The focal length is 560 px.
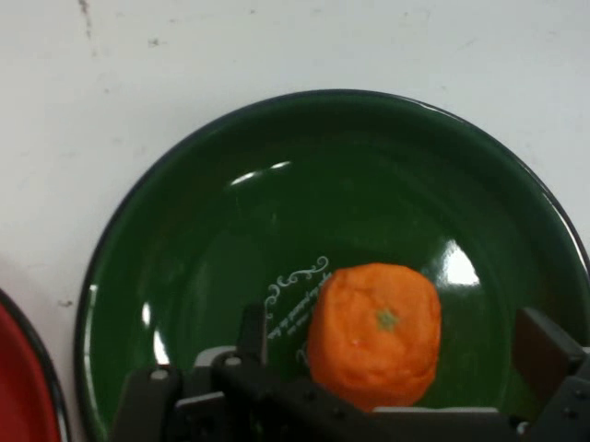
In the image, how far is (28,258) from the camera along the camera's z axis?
28.9 centimetres

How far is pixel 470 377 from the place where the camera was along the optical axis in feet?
0.816

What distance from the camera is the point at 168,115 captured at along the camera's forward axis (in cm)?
31.3

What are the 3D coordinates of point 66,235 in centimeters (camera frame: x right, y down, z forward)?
(-11.9, 0.8, 29.1)

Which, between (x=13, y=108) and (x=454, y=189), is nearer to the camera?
(x=454, y=189)

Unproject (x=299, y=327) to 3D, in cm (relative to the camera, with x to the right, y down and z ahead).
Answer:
(0.2, 5.0, 26.1)

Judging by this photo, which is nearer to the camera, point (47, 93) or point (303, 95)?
point (303, 95)

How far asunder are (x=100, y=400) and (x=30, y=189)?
0.131 m

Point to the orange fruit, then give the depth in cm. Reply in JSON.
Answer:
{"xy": [374, 340], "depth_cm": 21.2}

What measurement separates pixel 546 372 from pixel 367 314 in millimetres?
77

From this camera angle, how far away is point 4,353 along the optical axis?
0.247m

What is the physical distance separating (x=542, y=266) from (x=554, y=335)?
111 mm

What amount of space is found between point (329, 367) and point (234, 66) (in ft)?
0.612

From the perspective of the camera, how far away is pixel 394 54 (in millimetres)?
316

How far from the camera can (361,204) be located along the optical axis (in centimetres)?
28.0

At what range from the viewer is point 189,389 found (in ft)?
0.406

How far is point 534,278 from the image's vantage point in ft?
0.833

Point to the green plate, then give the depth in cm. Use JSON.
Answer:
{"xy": [304, 194], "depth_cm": 28.2}

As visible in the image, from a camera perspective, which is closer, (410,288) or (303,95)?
(410,288)
